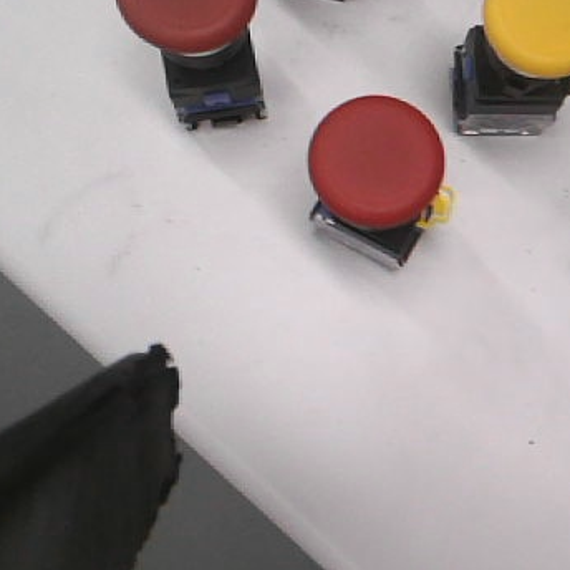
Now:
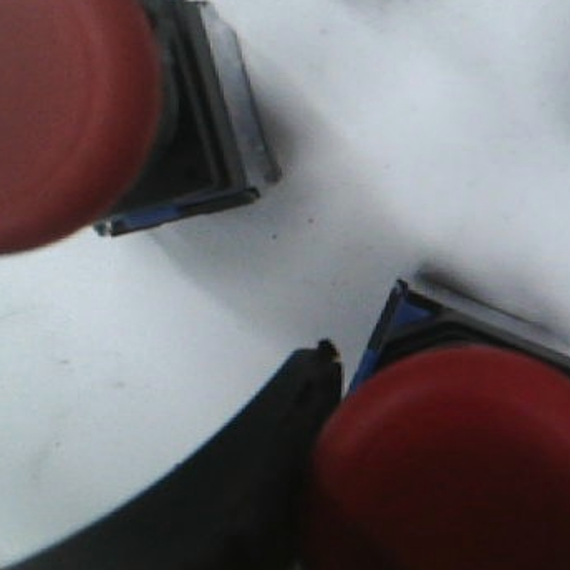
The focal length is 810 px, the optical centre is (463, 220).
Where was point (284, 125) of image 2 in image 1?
[273, 88]
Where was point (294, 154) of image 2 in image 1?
[278, 104]
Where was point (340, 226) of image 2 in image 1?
[301, 142]
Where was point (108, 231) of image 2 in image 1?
[184, 118]
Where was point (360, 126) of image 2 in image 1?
[315, 92]
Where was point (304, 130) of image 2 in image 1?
[284, 92]
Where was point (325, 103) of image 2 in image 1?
[297, 79]
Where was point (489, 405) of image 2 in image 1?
[382, 130]
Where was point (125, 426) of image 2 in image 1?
[169, 244]
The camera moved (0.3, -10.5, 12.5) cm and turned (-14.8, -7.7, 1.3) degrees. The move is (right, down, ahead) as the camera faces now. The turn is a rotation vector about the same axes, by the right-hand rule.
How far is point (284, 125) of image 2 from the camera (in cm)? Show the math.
Same point in image 1: (273, 88)
Lens distortion: small
With the camera's turn undone = (273, 88) rotated by (14.8, 7.7, -1.3) degrees = (370, -132)
Shift in y = -132 − 125 = -257 px
Pixels from centre = -132 − 220 = -352 px
Depth = (focal length × move down − pixels from centre × move ahead) ÷ shift = (810 × (-10.5) − (-352) × 12.5) ÷ (-257) = (-8505 − (-4400)) ÷ (-257) = -4105 ÷ (-257) = 16.0 cm
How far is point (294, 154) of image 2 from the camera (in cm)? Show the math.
Same point in image 1: (278, 104)
Lens distortion: small
With the camera's turn undone = (278, 104) rotated by (14.8, 7.7, -1.3) degrees = (376, -115)
Shift in y = -115 − 154 = -269 px
Pixels from centre = -115 − 220 = -335 px
Depth = (focal length × move down − pixels from centre × move ahead) ÷ shift = (810 × (-10.5) − (-335) × 12.5) ÷ (-269) = (-8505 − (-4187.5)) ÷ (-269) = -4317.5 ÷ (-269) = 16.1 cm
